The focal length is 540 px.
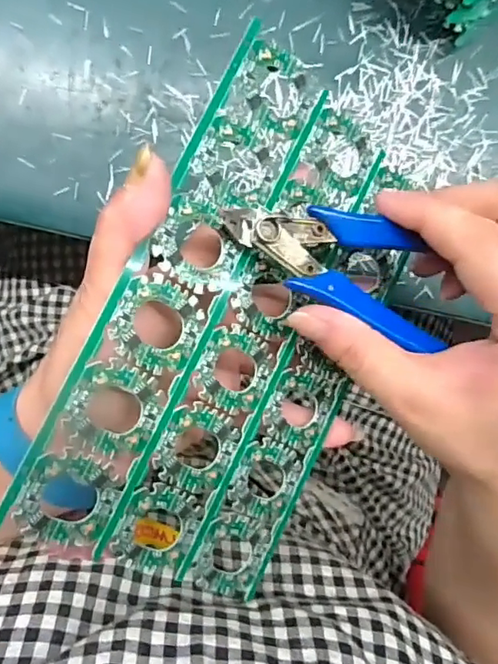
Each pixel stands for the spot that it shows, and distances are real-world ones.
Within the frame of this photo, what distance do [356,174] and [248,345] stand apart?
90 mm

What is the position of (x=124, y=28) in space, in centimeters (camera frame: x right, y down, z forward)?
(-7.1, -16.7, 30.0)

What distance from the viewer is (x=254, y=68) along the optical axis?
0.207 meters

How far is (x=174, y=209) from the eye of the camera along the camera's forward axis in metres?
0.193

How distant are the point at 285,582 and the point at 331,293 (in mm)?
147

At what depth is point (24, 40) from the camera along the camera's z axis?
0.297m

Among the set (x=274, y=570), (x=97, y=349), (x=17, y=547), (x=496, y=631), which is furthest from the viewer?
(x=496, y=631)

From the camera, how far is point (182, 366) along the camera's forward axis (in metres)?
0.200

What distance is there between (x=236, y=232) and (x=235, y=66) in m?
0.060

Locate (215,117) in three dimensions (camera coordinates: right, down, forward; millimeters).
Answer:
(-13, -77, 199)

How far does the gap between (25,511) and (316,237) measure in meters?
0.144

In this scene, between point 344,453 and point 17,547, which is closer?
point 17,547

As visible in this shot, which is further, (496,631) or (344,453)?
(344,453)

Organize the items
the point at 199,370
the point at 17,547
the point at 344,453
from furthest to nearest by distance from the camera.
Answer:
the point at 344,453
the point at 17,547
the point at 199,370

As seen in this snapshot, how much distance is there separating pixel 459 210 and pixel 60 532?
0.179 metres

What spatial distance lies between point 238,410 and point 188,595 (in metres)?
0.094

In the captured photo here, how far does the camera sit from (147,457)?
195 millimetres

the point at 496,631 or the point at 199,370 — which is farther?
the point at 496,631

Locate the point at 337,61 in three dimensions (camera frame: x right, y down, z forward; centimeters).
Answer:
(4.7, -14.7, 30.7)

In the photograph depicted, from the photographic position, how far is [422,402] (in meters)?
0.204

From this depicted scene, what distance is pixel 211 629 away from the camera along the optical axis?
209 mm

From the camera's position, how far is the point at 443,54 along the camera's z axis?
30.9cm

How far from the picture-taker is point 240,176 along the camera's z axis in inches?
8.19
